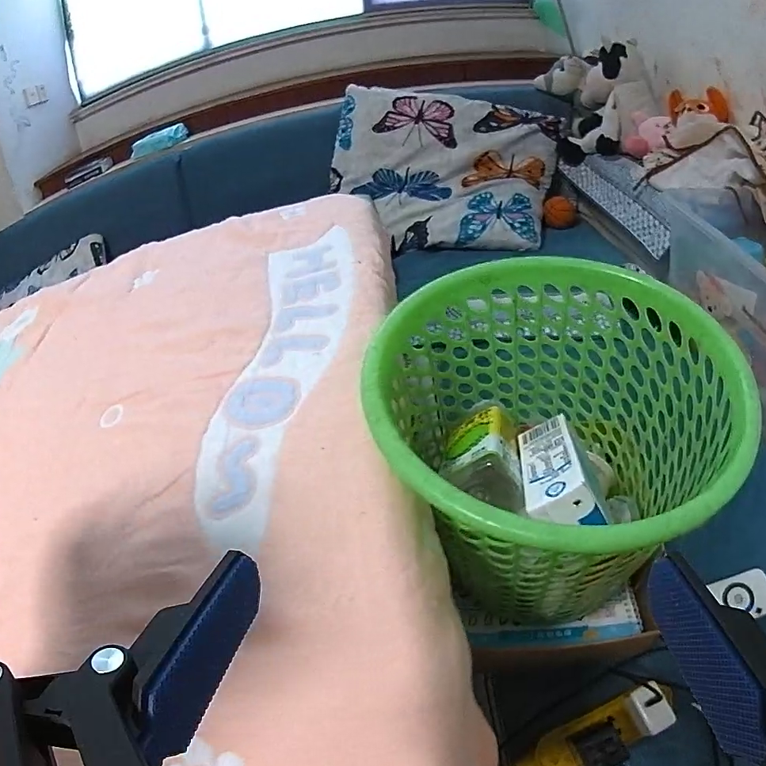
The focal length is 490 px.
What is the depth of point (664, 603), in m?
0.10
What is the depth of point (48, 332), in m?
0.46
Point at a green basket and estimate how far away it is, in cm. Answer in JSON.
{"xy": [725, 376], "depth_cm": 31.2}
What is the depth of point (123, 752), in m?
0.04
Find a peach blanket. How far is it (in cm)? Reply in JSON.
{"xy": [93, 416], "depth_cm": 32.9}
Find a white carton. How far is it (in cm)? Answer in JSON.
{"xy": [555, 475], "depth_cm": 30.9}
